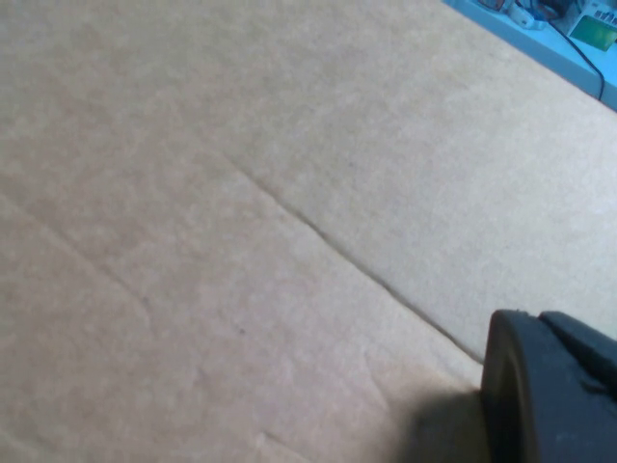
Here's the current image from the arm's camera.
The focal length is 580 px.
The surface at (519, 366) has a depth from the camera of 9.4 cm.
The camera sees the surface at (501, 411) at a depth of 10.3 cm.
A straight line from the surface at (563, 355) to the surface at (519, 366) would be 1.0 cm long.
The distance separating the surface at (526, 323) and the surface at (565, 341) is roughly 1.1 cm.
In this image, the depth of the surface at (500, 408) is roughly 10.3 cm.
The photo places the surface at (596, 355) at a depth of 9.7 cm.
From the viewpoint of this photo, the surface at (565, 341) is 10.3 cm away.
